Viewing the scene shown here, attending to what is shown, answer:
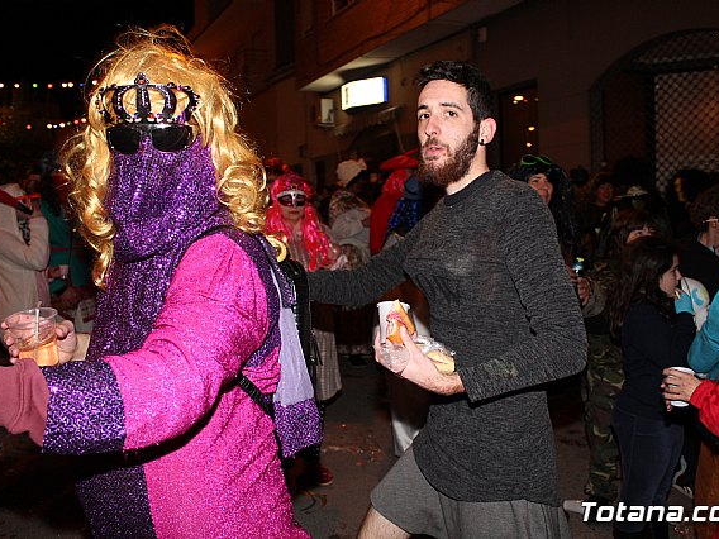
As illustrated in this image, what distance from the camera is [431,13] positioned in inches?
479

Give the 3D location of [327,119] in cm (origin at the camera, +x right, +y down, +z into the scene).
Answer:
(-97, -450, 2000)

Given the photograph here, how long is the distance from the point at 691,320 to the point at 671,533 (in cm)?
156

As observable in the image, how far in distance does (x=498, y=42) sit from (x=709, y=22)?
4164 millimetres

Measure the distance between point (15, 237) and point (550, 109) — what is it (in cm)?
821

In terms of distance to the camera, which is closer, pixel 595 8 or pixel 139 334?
pixel 139 334

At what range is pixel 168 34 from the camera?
7.12 ft

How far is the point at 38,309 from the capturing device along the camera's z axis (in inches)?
82.9

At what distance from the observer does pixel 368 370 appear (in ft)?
28.3

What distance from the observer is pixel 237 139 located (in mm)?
1977

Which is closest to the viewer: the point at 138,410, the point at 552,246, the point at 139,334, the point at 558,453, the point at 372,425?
the point at 138,410

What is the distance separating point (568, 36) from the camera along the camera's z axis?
10.6 metres

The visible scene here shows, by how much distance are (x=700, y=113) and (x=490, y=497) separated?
399 inches

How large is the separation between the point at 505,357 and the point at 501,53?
1105 centimetres

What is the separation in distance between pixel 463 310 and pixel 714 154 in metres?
9.09

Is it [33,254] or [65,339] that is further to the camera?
[33,254]

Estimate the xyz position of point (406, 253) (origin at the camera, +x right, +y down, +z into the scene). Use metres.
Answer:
(0.21, -0.07, 3.01)

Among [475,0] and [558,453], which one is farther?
[475,0]

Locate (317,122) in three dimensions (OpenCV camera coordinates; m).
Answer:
(-1.30, -4.52, 20.42)

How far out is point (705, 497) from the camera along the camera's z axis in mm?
3275

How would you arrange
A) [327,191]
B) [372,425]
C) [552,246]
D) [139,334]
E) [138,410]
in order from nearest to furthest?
[138,410], [139,334], [552,246], [372,425], [327,191]

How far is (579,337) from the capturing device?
2.05m

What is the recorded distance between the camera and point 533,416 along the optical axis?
2.44 metres
